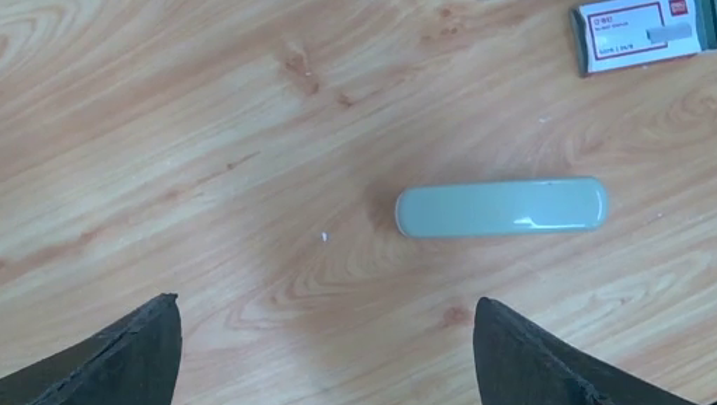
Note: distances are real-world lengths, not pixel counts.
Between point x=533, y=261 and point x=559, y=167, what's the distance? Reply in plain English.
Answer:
The estimated distance from point x=559, y=167 to point x=533, y=261 is 58 mm.
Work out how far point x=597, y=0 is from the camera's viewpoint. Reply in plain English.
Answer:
Relative to the camera, point x=597, y=0 sits at a depth of 371 mm.
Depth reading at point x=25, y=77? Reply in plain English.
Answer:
Along the camera's viewing axis, point x=25, y=77 is 345 mm out.
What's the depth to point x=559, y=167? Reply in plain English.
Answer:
The range from the camera to point x=559, y=167 is 366 mm.
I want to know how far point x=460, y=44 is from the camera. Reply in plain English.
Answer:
Point x=460, y=44 appears at a camera distance of 364 mm.
